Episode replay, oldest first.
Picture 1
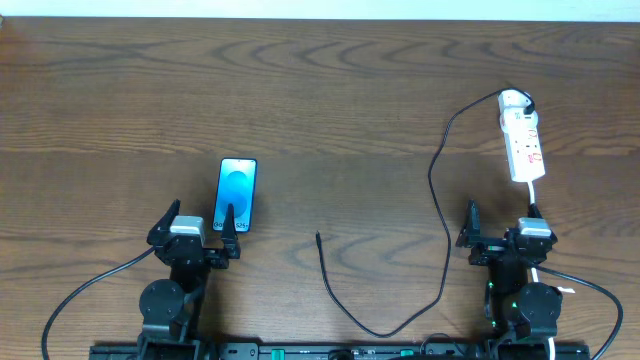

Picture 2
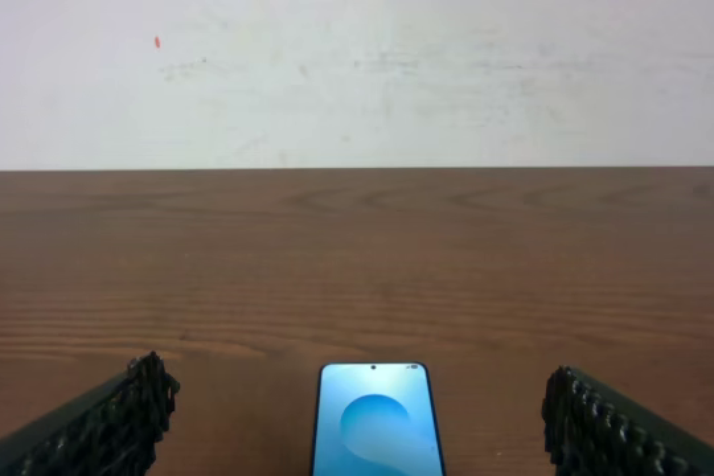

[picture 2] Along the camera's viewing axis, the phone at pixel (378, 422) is 26.3 centimeters out.
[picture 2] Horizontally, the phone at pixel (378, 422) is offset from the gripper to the right.
